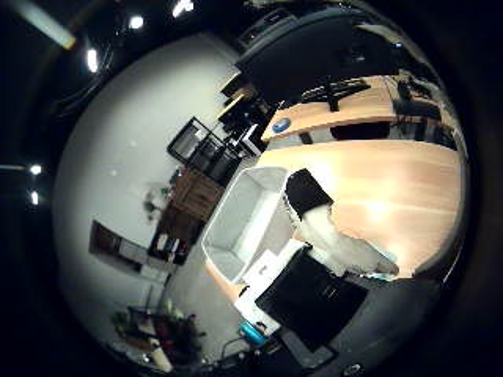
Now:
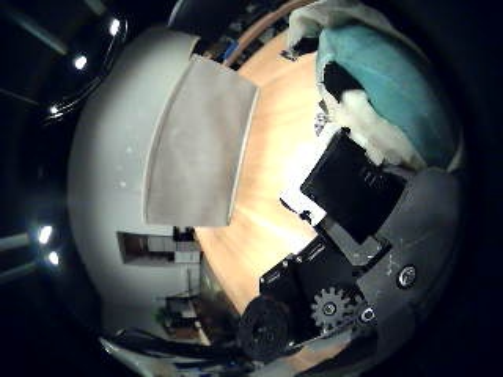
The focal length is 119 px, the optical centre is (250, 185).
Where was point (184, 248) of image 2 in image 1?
[154, 265]
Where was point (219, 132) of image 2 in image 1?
[287, 232]
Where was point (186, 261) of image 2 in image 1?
[152, 277]
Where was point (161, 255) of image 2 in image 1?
[128, 261]
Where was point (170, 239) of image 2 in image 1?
[144, 251]
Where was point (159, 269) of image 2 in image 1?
[123, 274]
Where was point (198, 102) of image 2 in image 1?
[286, 214]
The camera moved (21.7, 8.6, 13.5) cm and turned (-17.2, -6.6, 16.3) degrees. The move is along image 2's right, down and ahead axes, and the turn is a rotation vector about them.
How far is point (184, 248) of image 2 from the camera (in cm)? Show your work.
In image 1: (154, 265)
Lens distortion: too large to triangulate
Depth ~ 245.3 cm
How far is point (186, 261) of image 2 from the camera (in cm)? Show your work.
In image 1: (152, 277)
Lens distortion: too large to triangulate
Depth ~ 262.5 cm
